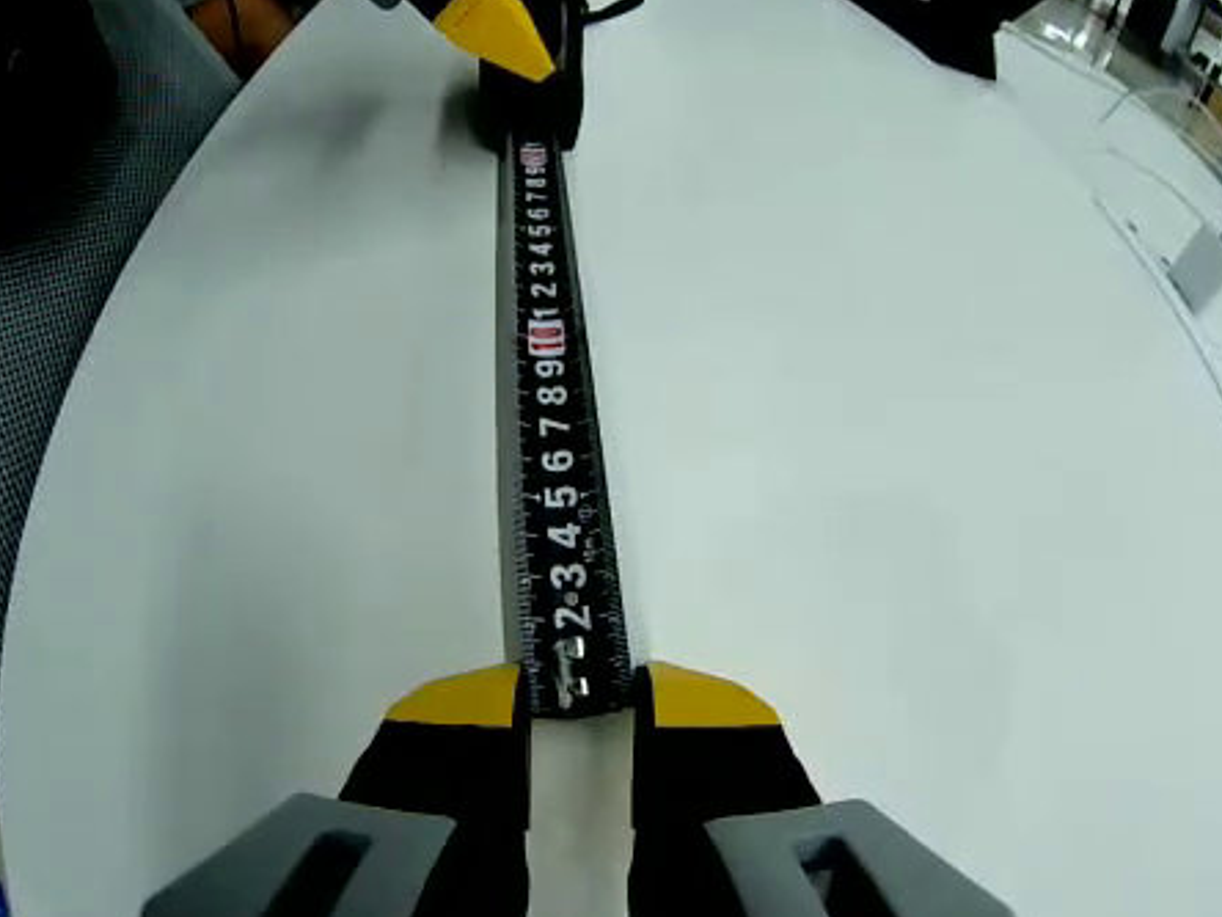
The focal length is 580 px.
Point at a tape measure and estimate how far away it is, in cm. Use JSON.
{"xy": [573, 654], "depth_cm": 11.1}
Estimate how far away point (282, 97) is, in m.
0.295
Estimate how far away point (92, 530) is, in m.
0.136
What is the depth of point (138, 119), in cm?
25.1
